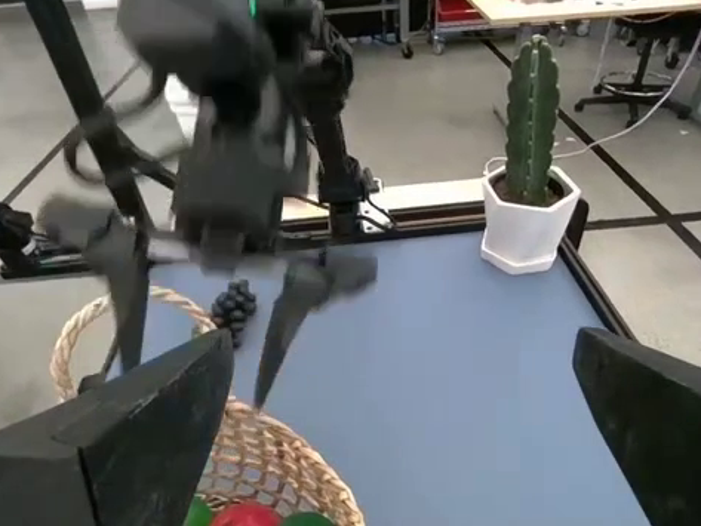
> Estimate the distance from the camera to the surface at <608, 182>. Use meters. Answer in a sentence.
It's about 2.56 m away.
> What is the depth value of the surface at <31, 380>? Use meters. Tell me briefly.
1.78 m or so.
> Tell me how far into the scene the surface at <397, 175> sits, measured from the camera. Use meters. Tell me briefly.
Roughly 2.77 m from the viewpoint.
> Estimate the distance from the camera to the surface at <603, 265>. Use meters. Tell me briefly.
2.06 m, roughly.
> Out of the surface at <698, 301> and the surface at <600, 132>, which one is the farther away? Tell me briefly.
Probably the surface at <600, 132>.
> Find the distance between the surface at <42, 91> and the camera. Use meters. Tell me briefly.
About 4.21 m.
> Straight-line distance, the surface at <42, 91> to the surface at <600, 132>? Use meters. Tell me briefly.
approx 4.52 m
